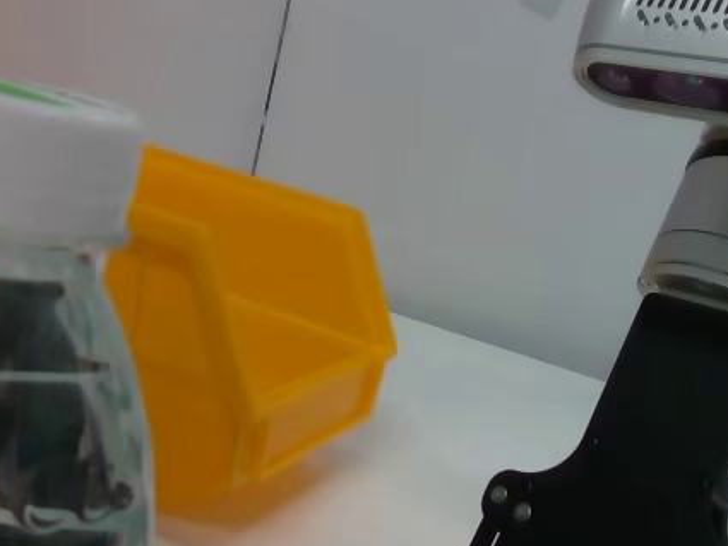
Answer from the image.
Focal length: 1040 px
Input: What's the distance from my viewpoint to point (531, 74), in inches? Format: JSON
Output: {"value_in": 31.6}
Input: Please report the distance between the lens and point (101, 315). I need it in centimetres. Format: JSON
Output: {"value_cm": 16.3}
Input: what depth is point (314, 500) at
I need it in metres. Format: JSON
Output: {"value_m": 0.462}
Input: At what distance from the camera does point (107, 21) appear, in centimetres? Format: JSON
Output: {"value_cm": 64.6}
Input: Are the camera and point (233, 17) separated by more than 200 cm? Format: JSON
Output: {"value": false}
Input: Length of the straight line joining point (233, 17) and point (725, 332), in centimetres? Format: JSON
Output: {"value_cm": 58.6}
